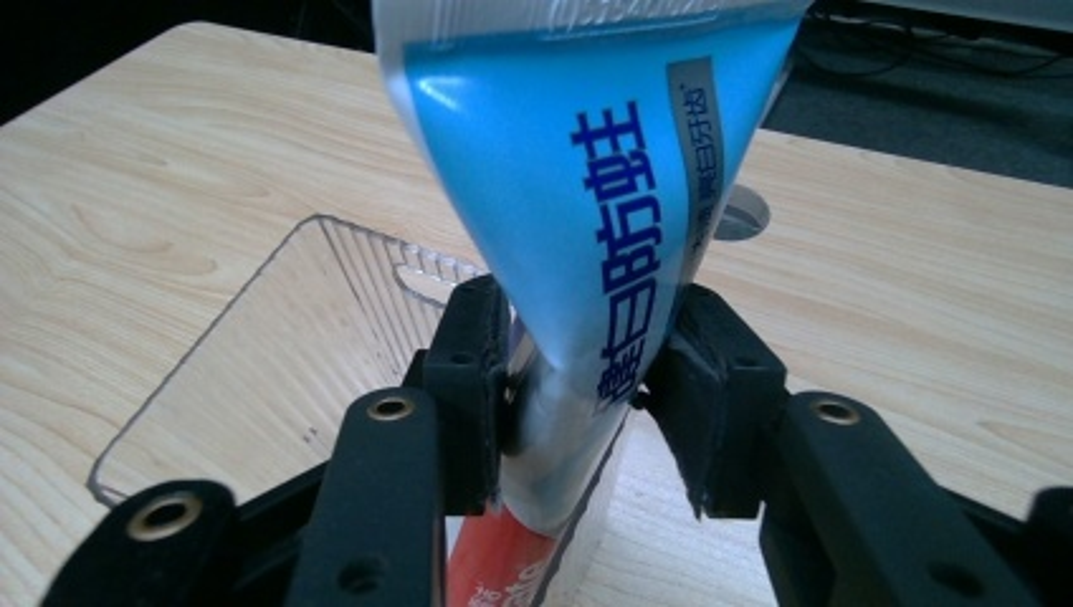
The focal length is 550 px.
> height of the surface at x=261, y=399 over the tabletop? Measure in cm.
8.1 cm
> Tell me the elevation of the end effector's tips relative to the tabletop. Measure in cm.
13.1 cm
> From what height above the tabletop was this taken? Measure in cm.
22.4 cm
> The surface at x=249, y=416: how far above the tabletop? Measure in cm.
8.0 cm
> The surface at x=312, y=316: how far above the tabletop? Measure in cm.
9.0 cm
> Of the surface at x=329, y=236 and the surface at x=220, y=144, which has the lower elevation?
The surface at x=220, y=144
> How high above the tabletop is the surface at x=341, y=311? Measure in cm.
8.2 cm
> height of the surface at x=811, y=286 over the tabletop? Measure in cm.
0.0 cm
